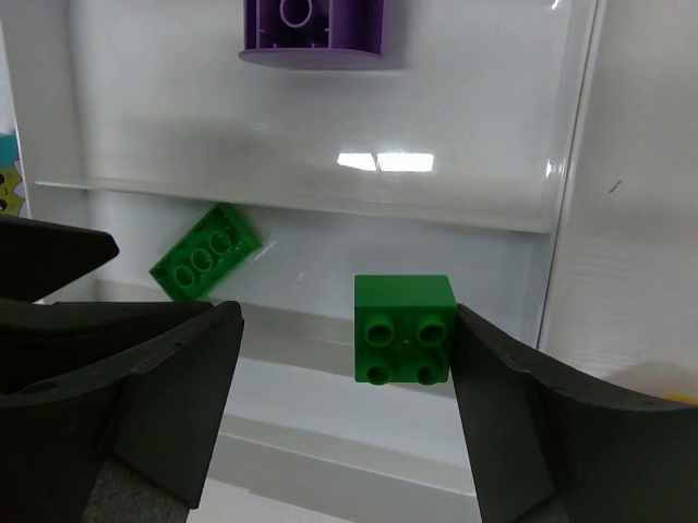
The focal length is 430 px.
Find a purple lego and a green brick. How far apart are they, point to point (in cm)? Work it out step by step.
Purple lego: at (289, 33), depth: about 16.7 cm
Green brick: at (404, 313), depth: about 13.2 cm
Difference in the image plane: about 11.3 cm
Depth difference = 16.7 - 13.2 = 3.5 cm
Distance = sqrt(difference in the image plane^2 + depth difference^2) = sqrt(11.3^2 + 3.5^2) = 11.8 cm
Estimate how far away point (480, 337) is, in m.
0.11
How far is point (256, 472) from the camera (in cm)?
24.8
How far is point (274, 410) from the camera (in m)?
0.26
